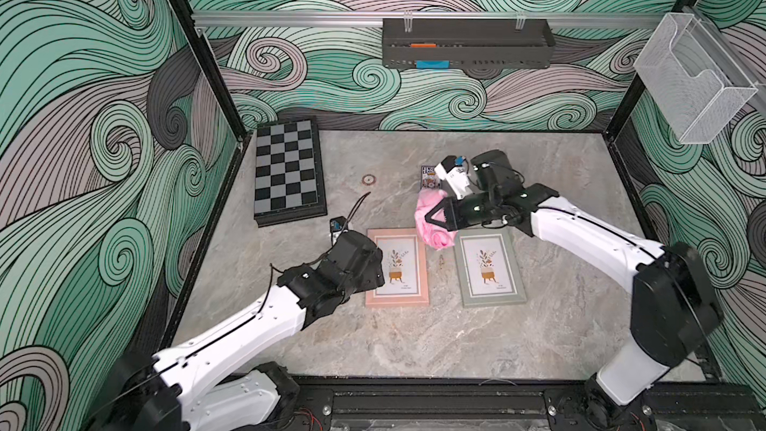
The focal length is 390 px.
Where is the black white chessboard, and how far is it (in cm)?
(289, 180), 107.0 cm
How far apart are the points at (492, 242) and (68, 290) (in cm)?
83.2
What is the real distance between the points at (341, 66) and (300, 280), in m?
0.695
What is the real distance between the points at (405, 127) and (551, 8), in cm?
54.0
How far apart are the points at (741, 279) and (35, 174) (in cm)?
128.0
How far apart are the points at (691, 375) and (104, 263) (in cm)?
116.0
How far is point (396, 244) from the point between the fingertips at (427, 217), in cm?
17.7
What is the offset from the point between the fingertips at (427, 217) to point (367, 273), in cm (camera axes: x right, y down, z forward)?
-11.8, 9.4, -10.0
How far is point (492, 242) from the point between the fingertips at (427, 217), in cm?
22.3
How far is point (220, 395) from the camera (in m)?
0.546
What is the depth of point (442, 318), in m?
0.866
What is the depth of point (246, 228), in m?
1.013
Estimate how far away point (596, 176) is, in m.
1.138
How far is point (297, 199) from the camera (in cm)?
103.7
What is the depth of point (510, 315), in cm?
87.3
